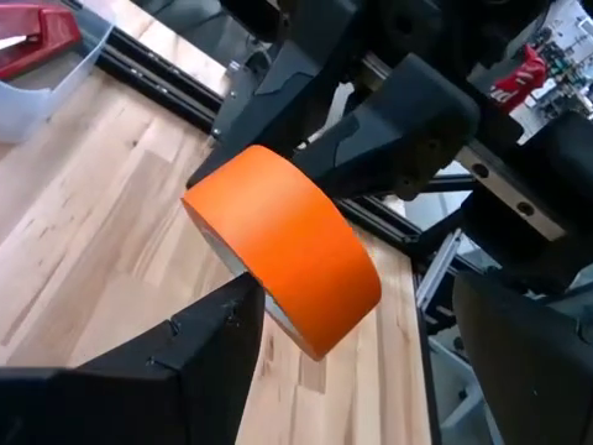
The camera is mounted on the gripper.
Distance of the red stapler at [1, 30] from the lens (cm)? Answer: 39.8 cm.
Distance of the roll at [285, 252] from the lens (cm)? Answer: 9.3 cm.
Distance of the surface at [116, 33] from the lens (cm)? Answer: 56.9 cm.
Distance of the surface at [17, 21] from the lens (cm)? Answer: 41.5 cm.
Distance of the surface at [14, 246] from the lens (cm)? Answer: 36.4 cm.
Distance of the surface at [399, 179] from the lens (cm)? Answer: 15.5 cm.
What is the distance between the camera and the surface at [172, 403] (cm)? Answer: 5.7 cm.
Which one is more distant from the lens: the surface at [318, 43] or the surface at [383, 184]? Answer: The surface at [383, 184].
